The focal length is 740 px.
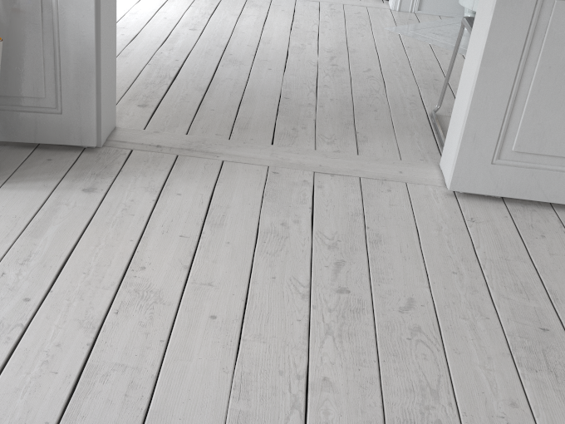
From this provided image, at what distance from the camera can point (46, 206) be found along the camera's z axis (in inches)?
91.3

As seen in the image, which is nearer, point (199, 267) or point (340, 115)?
point (199, 267)

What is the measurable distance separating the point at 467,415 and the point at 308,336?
44cm

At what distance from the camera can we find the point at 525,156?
2.65m

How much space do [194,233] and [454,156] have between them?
1.05m

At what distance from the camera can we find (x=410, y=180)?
281cm

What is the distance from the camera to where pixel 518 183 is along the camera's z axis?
8.82ft

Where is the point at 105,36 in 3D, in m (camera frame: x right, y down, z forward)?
(-0.64, -0.63, 2.64)

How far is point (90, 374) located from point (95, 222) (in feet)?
2.34

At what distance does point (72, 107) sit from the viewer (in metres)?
2.63

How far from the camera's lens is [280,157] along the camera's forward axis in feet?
9.39

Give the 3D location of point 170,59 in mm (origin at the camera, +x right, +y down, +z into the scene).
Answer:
(-589, -802, 3864)

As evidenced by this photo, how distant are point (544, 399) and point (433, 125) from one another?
5.93ft

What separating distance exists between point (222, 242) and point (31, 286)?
0.59 metres

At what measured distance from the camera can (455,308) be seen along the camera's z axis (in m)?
2.08

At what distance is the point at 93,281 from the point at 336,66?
2.43 meters

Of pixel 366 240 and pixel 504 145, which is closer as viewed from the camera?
pixel 366 240

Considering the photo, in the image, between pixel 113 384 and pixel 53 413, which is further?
pixel 113 384

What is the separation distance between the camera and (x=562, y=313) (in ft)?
6.97

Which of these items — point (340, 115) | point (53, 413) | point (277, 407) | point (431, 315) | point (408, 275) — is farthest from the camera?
point (340, 115)

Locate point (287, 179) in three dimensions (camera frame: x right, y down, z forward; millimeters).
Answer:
(18, -116, 2704)

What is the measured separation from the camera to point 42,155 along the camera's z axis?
2.65 m

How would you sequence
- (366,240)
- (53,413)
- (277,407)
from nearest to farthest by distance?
(53,413) → (277,407) → (366,240)
